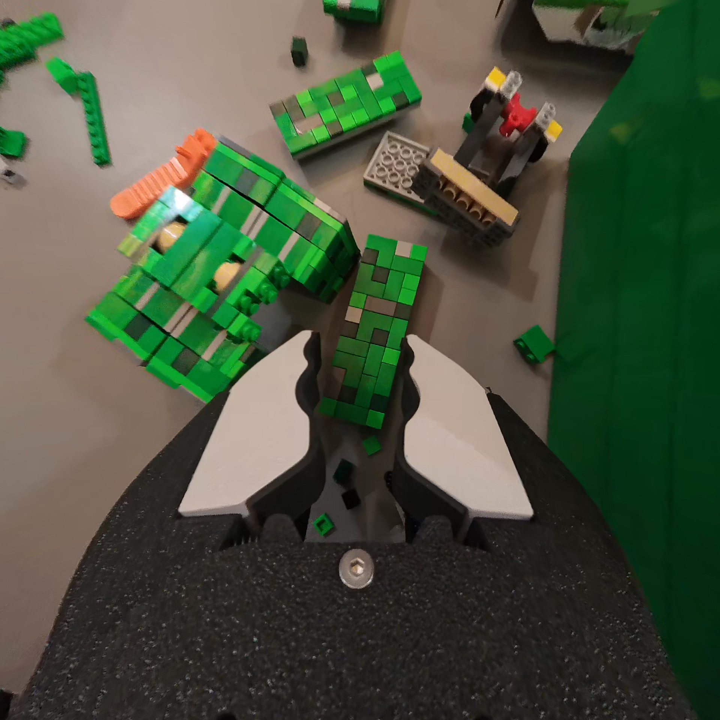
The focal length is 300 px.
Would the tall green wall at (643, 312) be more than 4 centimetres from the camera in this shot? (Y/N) Y
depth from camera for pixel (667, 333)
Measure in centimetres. approximately 8.9 centimetres
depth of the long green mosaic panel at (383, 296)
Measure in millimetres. approximately 154 millimetres
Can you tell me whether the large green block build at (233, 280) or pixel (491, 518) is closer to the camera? pixel (491, 518)
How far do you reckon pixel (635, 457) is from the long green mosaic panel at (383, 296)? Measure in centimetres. approximately 11.4 centimetres
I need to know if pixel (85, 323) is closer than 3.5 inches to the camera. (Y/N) N
